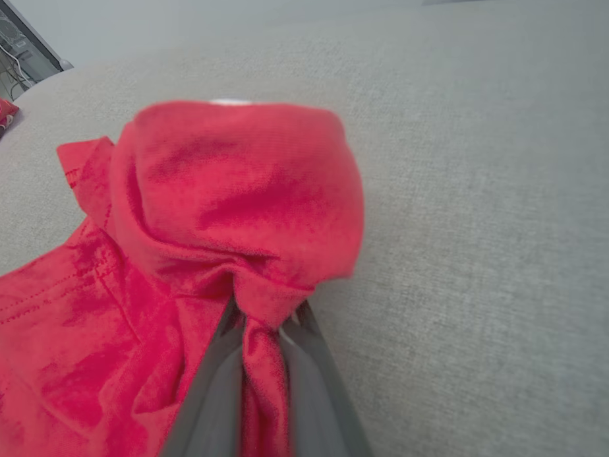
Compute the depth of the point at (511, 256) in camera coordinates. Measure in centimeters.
12.4 centimeters

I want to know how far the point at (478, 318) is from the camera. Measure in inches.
4.5 inches

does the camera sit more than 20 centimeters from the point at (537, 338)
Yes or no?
No

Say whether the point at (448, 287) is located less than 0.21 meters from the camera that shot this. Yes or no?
Yes

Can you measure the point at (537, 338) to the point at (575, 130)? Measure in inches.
3.7 inches

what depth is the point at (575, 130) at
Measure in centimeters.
14.7 centimeters

